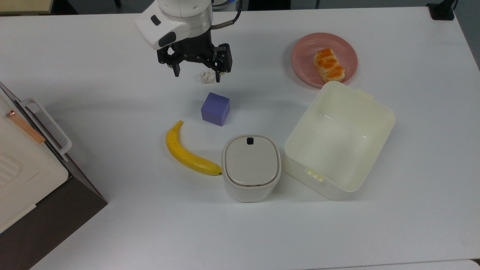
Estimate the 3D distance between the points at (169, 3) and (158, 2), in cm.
3.7
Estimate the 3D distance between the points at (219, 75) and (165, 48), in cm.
12.6
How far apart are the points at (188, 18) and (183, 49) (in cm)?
8.6
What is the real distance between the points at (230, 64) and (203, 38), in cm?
10.8
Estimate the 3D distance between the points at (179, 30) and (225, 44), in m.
0.126
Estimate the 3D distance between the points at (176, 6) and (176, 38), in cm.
5.9
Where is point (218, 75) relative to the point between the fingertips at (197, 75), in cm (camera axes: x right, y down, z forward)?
4.8, 0.5, -2.4
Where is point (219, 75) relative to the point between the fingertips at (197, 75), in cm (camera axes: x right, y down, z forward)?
5.1, 0.4, -2.7
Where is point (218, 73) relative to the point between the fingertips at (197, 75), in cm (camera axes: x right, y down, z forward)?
4.7, 0.2, -3.8
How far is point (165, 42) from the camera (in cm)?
55.4
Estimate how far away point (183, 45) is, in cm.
60.1
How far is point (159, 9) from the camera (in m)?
0.546
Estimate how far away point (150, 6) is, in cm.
55.5
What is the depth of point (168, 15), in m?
0.536
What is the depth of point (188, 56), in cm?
66.6
